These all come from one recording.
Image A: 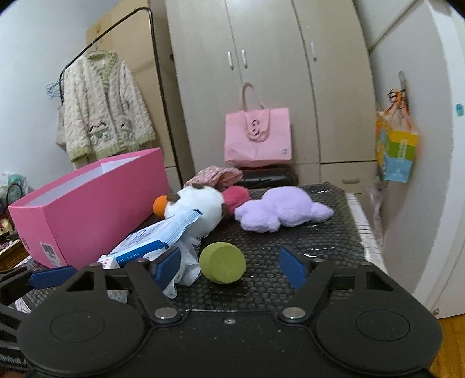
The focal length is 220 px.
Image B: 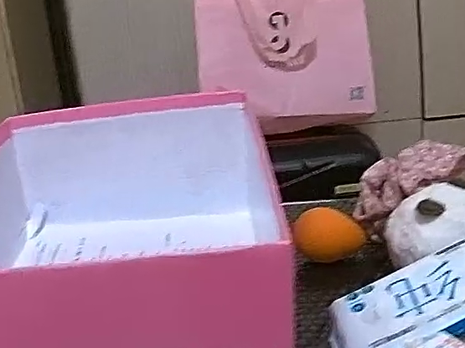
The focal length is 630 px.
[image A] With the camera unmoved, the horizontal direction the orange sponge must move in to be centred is right.
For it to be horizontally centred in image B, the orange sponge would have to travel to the left.
